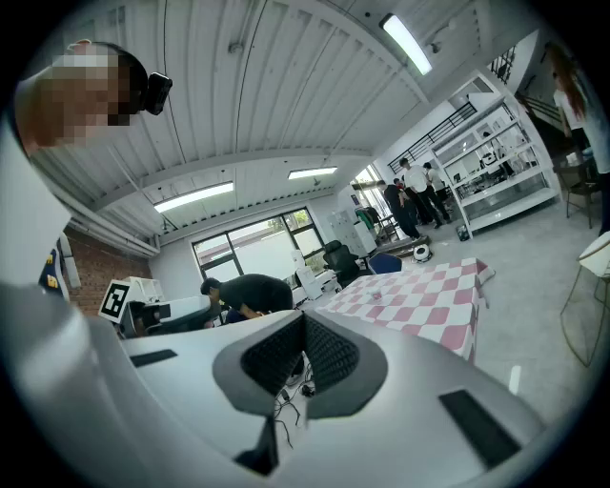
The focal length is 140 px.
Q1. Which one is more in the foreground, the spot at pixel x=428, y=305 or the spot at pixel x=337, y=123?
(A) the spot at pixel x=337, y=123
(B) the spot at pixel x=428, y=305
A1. B

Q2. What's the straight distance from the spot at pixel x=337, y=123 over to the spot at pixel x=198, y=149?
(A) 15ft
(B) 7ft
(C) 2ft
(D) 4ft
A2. B

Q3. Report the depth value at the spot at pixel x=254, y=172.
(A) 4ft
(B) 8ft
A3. B

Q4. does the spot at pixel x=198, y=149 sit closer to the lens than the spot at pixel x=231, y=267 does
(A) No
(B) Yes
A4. B

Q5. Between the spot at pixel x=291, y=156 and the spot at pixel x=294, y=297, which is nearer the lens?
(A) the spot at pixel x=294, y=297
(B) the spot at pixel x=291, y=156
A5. B

